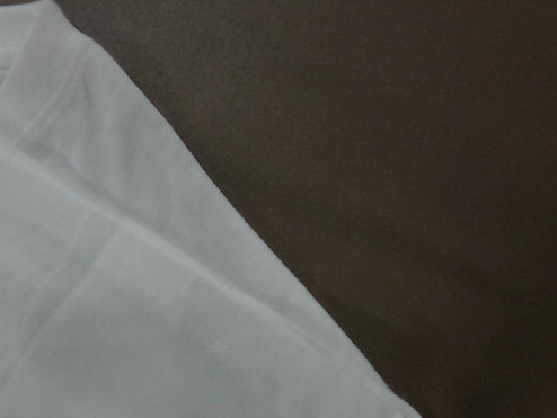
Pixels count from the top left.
<question>The spot at pixel column 483, row 203 is how far from the camera?</question>
<answer>16.7 cm</answer>
<question>How far off is the spot at pixel column 262, row 228 from whoever took this picture?</question>
<answer>17.7 cm</answer>
<question>how far away is the spot at pixel column 122, row 368 from the spot at pixel column 252, row 30</question>
<answer>12.8 cm</answer>
<question>Camera distance of the spot at pixel column 388, row 277?</question>
<answer>16.7 cm</answer>
<question>Estimate the real-world distance between the spot at pixel column 539, row 15 and the spot at pixel column 483, row 203.</question>
<answer>6.5 cm</answer>
<question>Give me the depth of the spot at pixel column 52, row 144.</question>
<answer>19.6 cm</answer>
